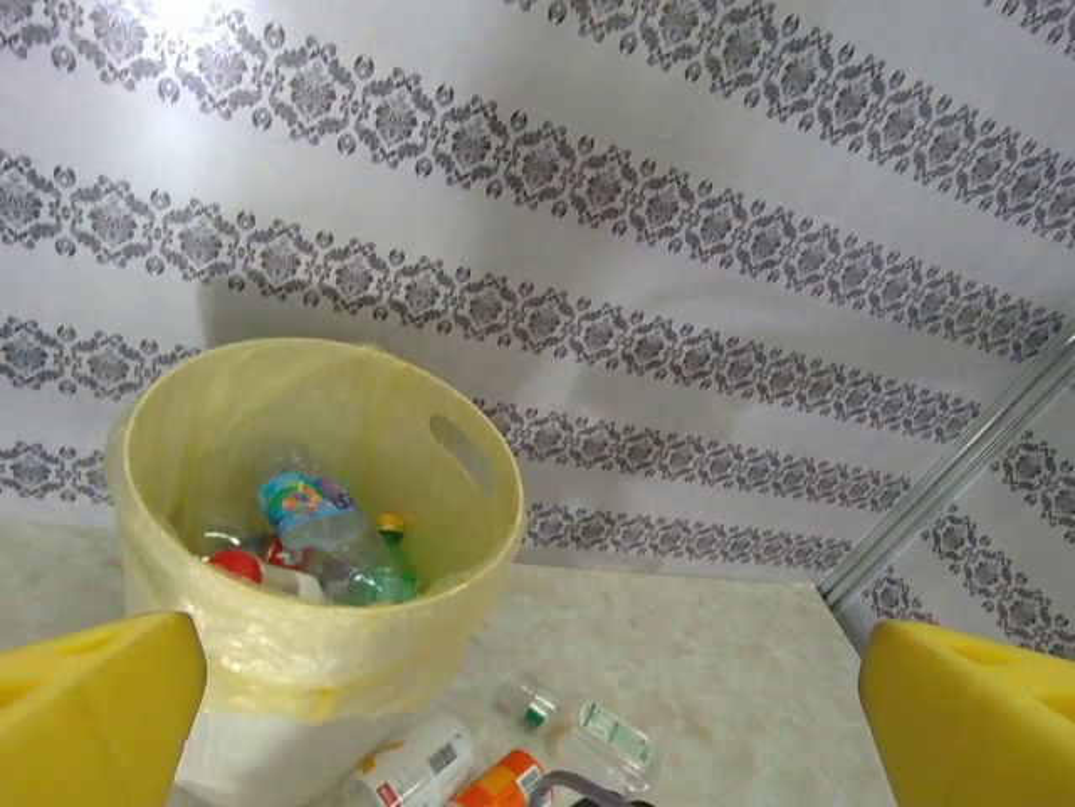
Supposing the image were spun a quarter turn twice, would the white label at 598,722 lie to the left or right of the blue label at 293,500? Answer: left
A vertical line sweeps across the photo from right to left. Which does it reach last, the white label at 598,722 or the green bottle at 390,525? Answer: the green bottle
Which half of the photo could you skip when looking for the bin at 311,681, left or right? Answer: right
